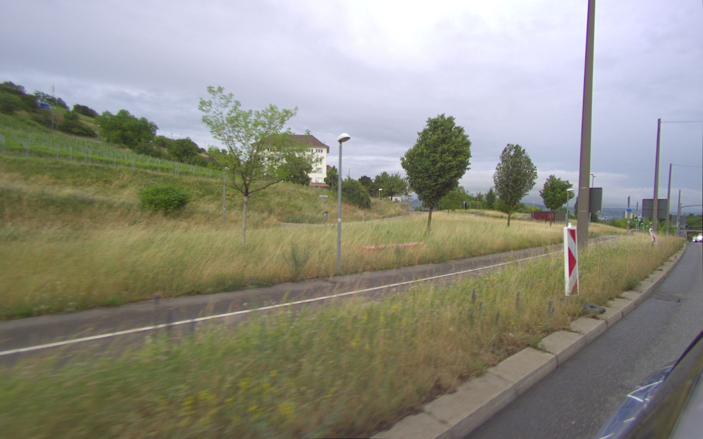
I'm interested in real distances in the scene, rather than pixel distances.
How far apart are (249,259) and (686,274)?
12344 mm

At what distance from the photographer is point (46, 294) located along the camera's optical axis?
6.64 metres

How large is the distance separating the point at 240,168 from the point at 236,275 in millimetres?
4808

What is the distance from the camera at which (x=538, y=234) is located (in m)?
25.4

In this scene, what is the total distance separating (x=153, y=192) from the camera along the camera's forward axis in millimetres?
23853

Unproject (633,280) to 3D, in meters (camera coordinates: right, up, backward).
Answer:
(5.89, -1.29, -7.48)

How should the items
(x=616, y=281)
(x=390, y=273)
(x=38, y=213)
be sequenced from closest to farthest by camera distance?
(x=616, y=281) → (x=390, y=273) → (x=38, y=213)

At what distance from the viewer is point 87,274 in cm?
743

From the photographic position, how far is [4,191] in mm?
18325

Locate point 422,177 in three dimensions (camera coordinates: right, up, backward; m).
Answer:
(4.32, 2.10, -20.81)

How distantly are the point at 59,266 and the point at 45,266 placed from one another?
0.39 m

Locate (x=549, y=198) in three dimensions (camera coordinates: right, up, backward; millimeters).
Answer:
(22655, 1849, -40662)

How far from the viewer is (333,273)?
35.4ft

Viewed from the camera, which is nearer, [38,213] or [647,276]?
[647,276]

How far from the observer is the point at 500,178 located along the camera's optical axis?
31.2m

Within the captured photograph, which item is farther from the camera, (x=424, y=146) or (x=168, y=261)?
(x=424, y=146)

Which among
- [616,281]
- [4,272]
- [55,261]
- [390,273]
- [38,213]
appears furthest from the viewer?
[38,213]

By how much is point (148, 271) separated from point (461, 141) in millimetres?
17318

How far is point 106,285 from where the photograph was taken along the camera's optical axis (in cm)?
737

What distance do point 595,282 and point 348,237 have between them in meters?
10.1

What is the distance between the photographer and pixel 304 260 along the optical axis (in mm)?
9839

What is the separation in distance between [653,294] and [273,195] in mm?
35020

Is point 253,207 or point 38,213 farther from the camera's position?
point 253,207
